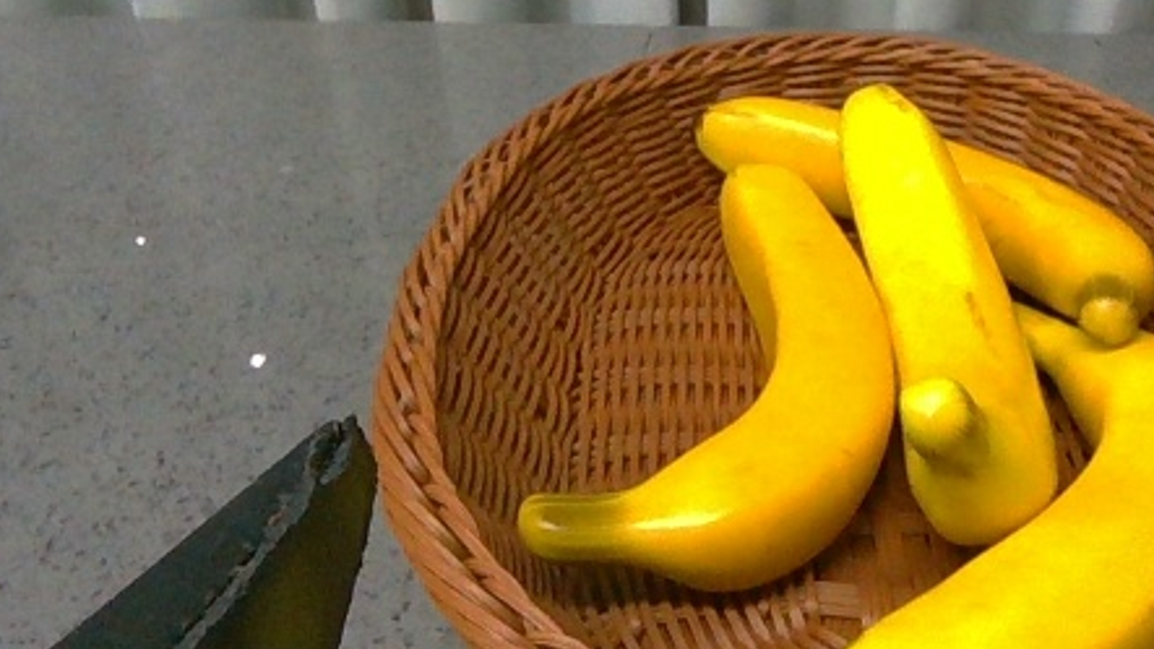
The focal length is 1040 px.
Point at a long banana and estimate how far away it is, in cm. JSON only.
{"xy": [972, 407], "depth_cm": 22.7}
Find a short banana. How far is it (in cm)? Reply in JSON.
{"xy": [759, 493], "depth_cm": 25.7}
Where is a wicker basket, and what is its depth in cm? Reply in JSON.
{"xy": [574, 342], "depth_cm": 34.8}
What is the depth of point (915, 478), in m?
0.258
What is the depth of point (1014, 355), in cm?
28.4
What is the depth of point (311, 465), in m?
0.091
